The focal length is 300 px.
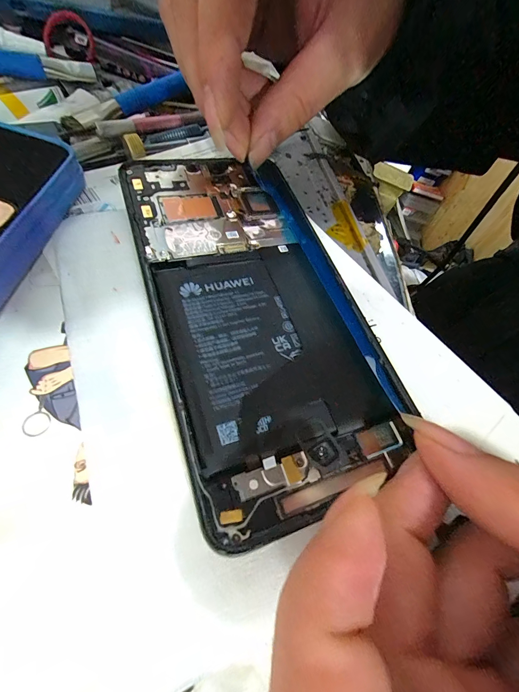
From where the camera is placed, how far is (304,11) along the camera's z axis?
0.410 ft

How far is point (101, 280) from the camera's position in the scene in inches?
4.60

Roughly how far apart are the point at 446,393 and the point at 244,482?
0.088m

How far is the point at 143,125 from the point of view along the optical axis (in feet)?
0.577

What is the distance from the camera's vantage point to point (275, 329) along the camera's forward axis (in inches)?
4.38

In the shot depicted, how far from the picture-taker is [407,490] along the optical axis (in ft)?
0.260

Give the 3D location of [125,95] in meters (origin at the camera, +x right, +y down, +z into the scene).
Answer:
(-0.082, -0.153, 0.185)

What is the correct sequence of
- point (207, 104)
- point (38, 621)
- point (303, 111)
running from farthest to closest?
point (303, 111) > point (207, 104) > point (38, 621)

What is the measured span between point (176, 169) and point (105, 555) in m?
0.154

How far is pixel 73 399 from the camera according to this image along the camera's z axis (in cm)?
10.0

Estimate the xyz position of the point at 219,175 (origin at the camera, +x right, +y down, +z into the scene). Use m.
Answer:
(-0.020, -0.084, 0.149)

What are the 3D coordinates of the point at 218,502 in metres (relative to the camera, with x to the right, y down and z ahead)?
(-0.011, 0.042, 0.082)

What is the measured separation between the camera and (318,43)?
0.128 metres

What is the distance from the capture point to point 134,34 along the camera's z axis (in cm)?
20.2

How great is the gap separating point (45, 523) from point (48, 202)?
0.115 metres

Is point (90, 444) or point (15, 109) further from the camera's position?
point (15, 109)

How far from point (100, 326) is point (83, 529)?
64 mm

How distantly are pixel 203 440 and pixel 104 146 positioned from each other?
17.8 cm

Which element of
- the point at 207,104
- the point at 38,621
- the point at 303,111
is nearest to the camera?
the point at 38,621

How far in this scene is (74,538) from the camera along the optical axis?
0.082 meters

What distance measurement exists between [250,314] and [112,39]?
227 millimetres

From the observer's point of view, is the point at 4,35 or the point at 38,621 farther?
the point at 4,35

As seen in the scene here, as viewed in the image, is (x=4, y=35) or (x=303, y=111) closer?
(x=303, y=111)
